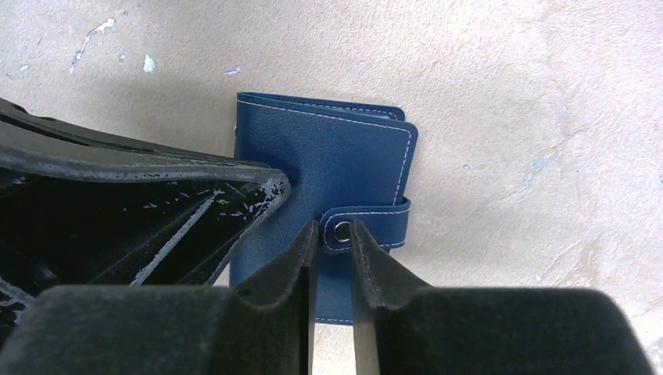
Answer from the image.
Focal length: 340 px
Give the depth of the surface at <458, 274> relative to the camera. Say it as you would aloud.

one hundred eighty-five millimetres

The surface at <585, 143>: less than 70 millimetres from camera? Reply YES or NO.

NO

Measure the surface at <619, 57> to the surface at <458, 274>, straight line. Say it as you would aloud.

one hundred twenty-seven millimetres

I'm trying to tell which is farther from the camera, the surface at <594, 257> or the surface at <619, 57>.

the surface at <594, 257>

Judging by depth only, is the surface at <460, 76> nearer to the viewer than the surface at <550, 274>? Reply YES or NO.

YES

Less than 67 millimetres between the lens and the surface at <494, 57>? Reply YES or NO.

NO

